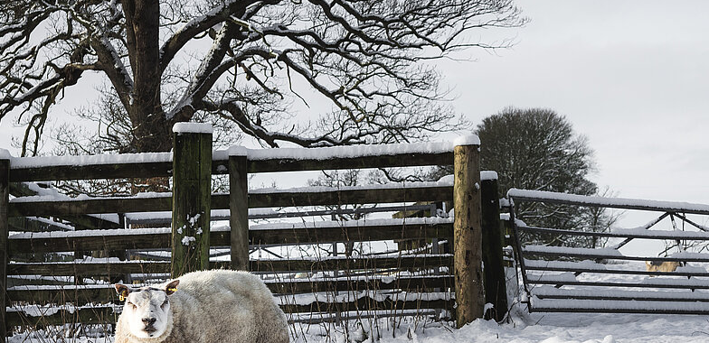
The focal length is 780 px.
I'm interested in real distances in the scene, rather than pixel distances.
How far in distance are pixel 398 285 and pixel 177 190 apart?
2.13 m

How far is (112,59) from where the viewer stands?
14423mm

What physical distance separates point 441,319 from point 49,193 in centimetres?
429

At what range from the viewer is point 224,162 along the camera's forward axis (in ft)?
22.4

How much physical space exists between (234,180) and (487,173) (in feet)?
8.13

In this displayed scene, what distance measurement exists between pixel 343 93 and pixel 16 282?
750 cm

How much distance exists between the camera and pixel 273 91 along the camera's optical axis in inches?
611

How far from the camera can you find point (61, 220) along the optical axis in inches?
424

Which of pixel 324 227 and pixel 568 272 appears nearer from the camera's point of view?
pixel 324 227

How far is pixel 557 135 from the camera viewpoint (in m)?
23.5

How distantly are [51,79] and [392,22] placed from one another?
6.60 metres

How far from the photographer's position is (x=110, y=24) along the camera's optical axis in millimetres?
14404

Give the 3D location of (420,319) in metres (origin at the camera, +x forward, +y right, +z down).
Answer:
(7.00, 0.60, 1.34)

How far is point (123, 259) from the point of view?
33.1ft

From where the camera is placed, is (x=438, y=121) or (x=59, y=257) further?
(x=438, y=121)

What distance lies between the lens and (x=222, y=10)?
14.6m

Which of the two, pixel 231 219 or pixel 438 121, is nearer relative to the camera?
pixel 231 219

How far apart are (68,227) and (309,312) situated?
5564 millimetres

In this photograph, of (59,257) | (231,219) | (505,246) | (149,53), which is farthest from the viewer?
(149,53)

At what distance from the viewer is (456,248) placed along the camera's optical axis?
704 centimetres

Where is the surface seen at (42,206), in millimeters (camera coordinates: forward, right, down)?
(6968, -2746, 311)

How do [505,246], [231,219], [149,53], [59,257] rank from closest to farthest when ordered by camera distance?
1. [231,219]
2. [505,246]
3. [59,257]
4. [149,53]

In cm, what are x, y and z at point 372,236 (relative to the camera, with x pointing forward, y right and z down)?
(710, 16, 60)
